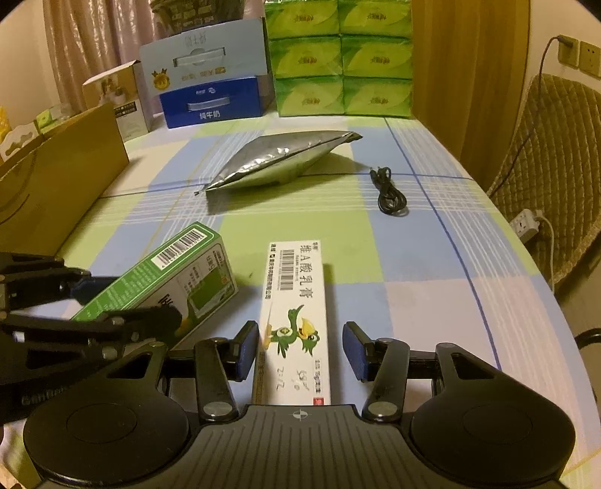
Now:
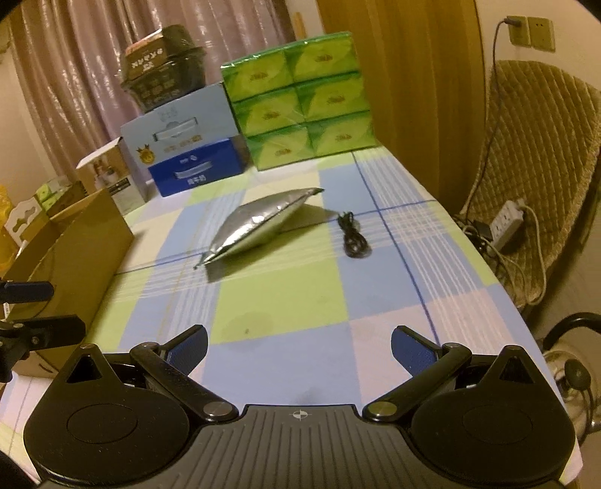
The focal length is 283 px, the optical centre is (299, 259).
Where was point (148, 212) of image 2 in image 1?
[149, 141]
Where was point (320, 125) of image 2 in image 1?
[357, 82]
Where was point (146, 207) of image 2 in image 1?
[149, 136]
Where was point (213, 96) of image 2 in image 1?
[249, 29]
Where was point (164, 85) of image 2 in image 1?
[199, 10]
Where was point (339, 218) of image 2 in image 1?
[372, 172]
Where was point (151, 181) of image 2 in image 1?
[159, 114]
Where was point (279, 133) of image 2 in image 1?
[312, 81]
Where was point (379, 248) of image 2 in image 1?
[417, 210]
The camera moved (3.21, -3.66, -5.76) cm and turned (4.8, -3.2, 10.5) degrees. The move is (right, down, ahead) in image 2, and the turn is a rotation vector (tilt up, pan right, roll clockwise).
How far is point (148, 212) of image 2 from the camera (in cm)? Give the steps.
Match in image 1: (149, 141)
Lens distortion: too large to triangulate
Depth by eye ≈ 59.0 cm
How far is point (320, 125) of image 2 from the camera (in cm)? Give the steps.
Match in image 1: (357, 82)
Lens distortion: too large to triangulate
Depth by eye ≈ 50.9 cm
